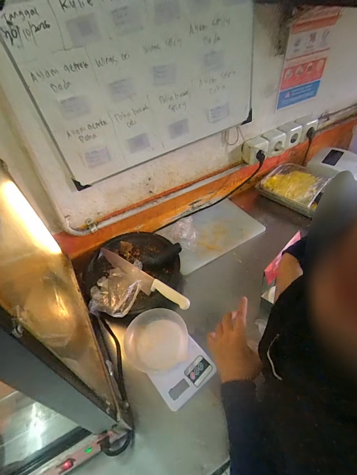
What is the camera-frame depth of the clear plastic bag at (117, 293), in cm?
74.3
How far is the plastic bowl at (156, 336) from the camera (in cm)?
66.1
